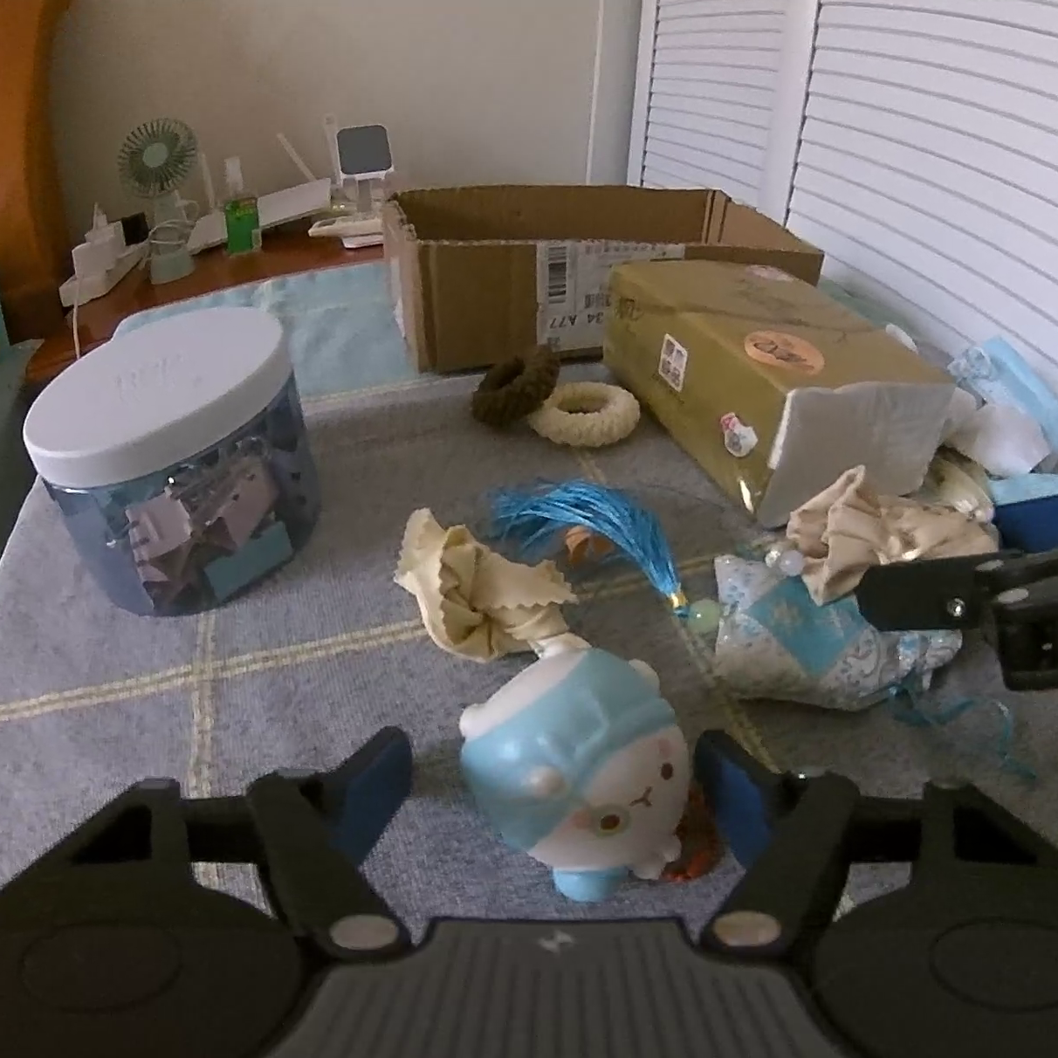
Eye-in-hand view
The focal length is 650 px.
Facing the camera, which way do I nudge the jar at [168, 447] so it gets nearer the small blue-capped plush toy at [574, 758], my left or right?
left
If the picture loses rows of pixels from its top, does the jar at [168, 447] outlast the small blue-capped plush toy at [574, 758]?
no
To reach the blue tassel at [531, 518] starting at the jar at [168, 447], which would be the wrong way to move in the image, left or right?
left
